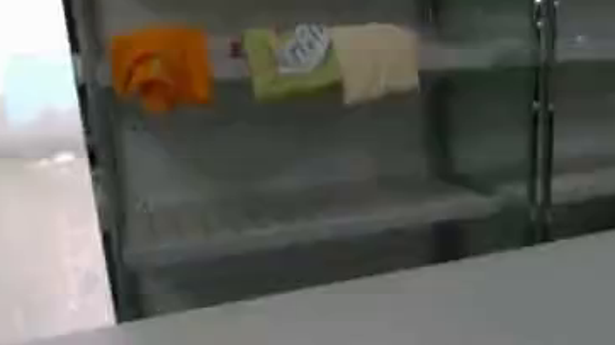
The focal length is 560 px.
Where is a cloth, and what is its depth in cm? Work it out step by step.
Pixel: (158, 55)
Edge pixels: (112, 69), (209, 69)
Size in the image = 209 - 112 = 97 px
Physical size ≈ 17.9 cm
Depth = focal length * physical size / size in the image = 560 * 17.9 / 97 = 103.3 cm
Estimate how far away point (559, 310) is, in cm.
60.0
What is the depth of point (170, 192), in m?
1.498
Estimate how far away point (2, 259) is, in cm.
160.0
